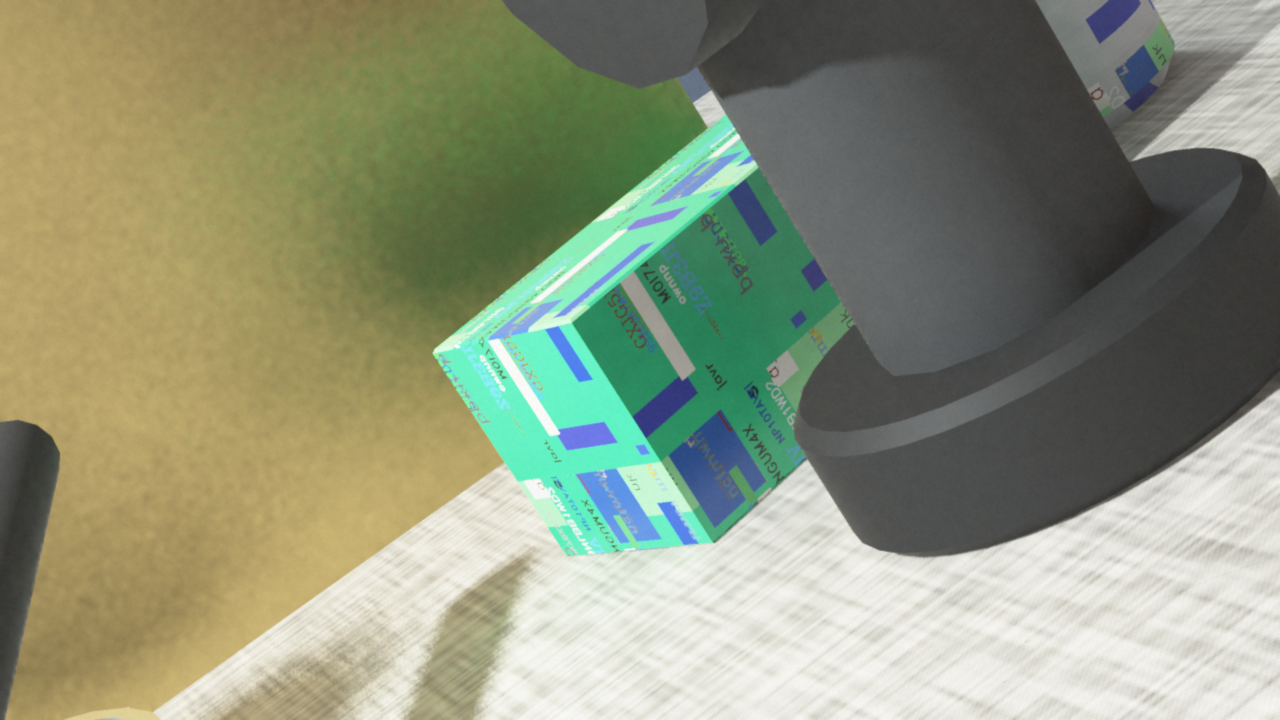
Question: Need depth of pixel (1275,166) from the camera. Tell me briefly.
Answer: Somewhere near 766 mm.

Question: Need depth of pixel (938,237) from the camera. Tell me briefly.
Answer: Somewhere near 637 mm.

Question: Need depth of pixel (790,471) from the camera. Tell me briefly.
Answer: Somewhere near 767 mm.

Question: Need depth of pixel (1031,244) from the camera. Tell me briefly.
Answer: Somewhere near 638 mm.

